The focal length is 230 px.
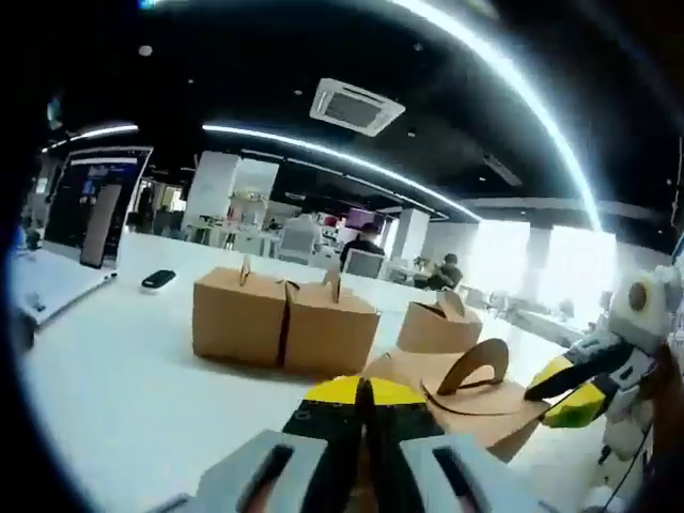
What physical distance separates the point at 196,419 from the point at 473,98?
2654 millimetres

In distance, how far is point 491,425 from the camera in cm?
8.6

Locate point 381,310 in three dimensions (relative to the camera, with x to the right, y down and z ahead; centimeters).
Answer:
(6.0, 9.5, 59.6)

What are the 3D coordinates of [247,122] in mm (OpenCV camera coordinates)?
(-1780, -2439, 2661)

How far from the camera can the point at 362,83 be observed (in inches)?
63.74

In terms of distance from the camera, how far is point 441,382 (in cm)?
12.0

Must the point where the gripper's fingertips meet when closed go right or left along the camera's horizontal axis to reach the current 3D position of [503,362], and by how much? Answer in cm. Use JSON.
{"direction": "right", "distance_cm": 10.8}

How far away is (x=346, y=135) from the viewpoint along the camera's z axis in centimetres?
294.3

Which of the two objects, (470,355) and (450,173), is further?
(450,173)

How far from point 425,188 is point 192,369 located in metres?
4.823

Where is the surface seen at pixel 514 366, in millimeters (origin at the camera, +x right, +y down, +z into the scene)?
(332, 194, 368)

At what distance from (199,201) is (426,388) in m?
5.285

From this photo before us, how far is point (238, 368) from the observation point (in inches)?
7.67

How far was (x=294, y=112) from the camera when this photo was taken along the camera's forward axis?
2.418 m

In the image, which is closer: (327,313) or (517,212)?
(327,313)

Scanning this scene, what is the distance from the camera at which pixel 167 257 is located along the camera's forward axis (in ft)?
1.610

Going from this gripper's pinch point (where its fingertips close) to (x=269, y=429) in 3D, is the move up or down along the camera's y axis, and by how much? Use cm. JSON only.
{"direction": "down", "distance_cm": 6.7}

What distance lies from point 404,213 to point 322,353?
5767 mm

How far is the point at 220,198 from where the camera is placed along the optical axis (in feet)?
12.817

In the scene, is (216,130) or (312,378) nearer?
(312,378)

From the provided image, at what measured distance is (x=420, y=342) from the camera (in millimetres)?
331

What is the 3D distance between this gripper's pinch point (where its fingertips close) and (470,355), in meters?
0.068

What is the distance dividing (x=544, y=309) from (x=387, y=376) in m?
4.616

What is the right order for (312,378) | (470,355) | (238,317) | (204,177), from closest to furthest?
(470,355)
(238,317)
(312,378)
(204,177)

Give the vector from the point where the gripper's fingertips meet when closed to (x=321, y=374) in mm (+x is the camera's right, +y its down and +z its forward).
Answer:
(-39, 61, 108)

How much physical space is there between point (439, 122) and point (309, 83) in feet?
5.181

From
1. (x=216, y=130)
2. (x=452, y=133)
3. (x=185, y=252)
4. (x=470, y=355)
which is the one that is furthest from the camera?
(x=216, y=130)
